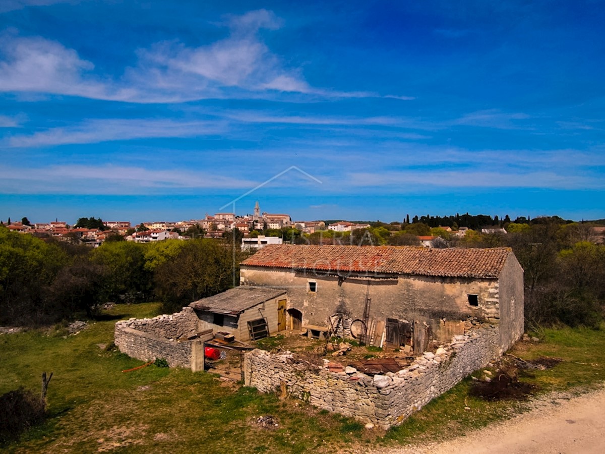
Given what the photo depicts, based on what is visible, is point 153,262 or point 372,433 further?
point 153,262

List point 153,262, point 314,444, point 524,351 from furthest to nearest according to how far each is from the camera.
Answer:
point 153,262 → point 524,351 → point 314,444

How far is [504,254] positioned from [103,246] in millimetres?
36085

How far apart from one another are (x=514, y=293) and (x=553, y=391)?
666 centimetres

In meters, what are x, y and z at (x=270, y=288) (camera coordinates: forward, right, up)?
(22.92, -1.86, -3.62)

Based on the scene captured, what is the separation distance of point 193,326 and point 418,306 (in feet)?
38.8

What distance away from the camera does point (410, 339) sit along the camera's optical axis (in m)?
17.6

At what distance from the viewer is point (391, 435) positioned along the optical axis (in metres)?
9.70

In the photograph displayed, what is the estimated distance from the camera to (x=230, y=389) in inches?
521

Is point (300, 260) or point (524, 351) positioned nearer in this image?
point (524, 351)

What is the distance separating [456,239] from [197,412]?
1978 inches

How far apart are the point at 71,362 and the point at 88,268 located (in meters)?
10.3

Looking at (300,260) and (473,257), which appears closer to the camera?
(473,257)

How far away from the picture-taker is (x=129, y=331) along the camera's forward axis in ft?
57.2

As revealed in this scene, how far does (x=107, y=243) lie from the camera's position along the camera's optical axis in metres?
40.2

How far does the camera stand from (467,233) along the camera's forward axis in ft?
211

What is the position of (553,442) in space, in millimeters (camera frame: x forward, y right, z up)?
(9547, 6190, -5296)

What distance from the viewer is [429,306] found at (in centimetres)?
1748

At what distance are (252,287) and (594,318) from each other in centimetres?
1913

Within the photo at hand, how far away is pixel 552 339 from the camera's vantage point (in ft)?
62.8

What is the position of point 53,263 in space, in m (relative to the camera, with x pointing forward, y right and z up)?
(27.80, -17.88, -2.62)

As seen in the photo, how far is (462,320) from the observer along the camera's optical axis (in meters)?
16.6

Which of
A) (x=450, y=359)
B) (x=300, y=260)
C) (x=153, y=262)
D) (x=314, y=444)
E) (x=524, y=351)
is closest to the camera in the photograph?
(x=314, y=444)
